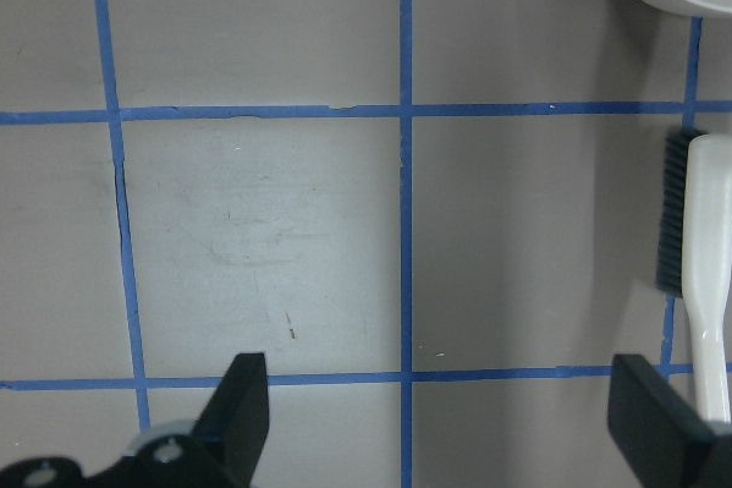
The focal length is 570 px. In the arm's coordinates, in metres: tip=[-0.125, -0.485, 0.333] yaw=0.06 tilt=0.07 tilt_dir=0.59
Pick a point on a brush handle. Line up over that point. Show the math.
Brush handle: pixel (711, 166)
Where the gripper would land: (397, 208)
Offset right in the picture: about 0.239 m
Offset up in the picture: about 0.034 m
Picture right, in the arm's axes = (cos(yaw), sin(yaw)) = (cos(0.06), sin(0.06)) = (0.998, 0.060)
Picture up, in the arm's axes = (-sin(yaw), cos(yaw)) = (-0.060, 0.998)
Move = offset right * picture right + offset up * picture up = 0.239 * (0.998, 0.060) + 0.034 * (-0.060, 0.998) = (0.236, 0.048) m
Goal = tip + move = (-0.125, -0.485) + (0.236, 0.048) = (0.111, -0.437) m
Distance to move = sqrt(0.236^2 + 0.048^2) = 0.241 m
Lined up to begin with (within 0.02 m)? 0.241 >= 0.02, so no
